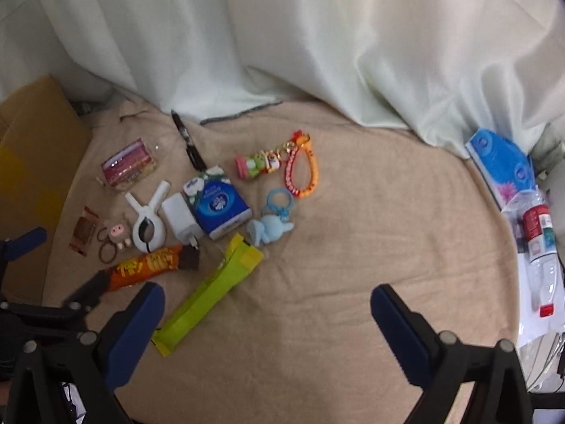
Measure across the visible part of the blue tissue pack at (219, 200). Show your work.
Physical span ≈ 5.2 cm
Edge pixels: (195, 217), (235, 189)
Span in the image = √((235 − 195)² + (217 − 189)²) = 49 px
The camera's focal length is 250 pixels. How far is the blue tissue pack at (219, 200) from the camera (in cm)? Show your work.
Distance = focal length × physical span ÷ span in the image = 250 × 5.2 ÷ 49 = 26.5 cm
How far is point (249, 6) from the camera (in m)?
0.184
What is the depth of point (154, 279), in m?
0.246
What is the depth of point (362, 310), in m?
0.225
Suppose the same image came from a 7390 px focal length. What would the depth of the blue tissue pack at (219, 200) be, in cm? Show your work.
Distance = focal length × physical span ÷ span in the image = 7390 × 5.2 ÷ 49 = 784.2 cm
